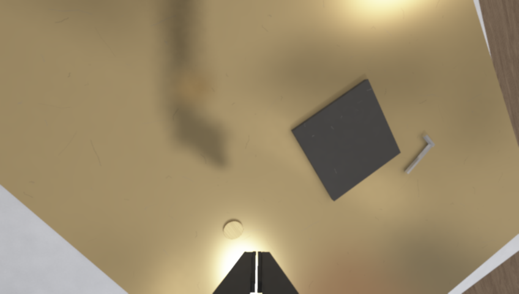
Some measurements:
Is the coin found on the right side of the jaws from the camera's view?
no
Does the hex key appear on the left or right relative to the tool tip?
The answer is right.
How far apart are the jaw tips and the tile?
146 millimeters from the fingertips.
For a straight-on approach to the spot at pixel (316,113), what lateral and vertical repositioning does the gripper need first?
Needs 54 millimeters to the right and 91 millimeters up to point at the spot at pixel (316,113).
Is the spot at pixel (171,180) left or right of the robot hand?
The answer is left.
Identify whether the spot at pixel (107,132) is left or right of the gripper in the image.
Left.
